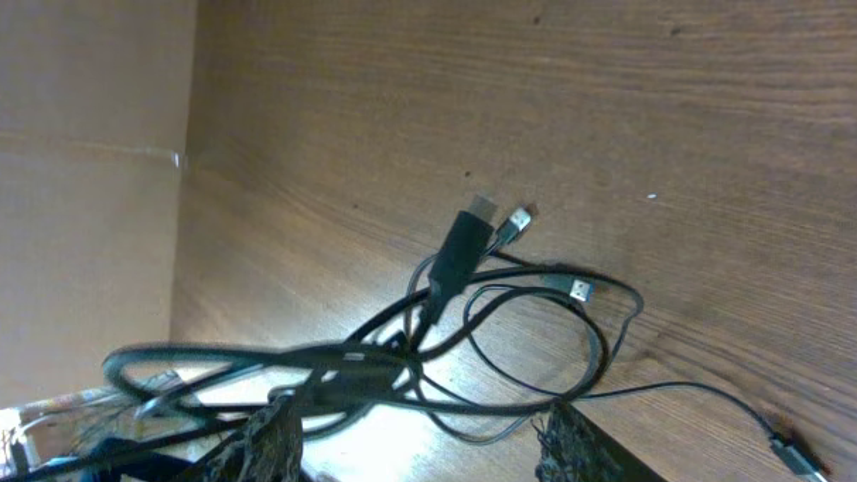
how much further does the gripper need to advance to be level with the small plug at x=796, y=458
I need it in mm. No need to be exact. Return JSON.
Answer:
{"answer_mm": 110}
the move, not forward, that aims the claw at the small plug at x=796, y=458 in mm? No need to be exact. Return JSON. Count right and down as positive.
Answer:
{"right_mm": 203, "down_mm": 136}
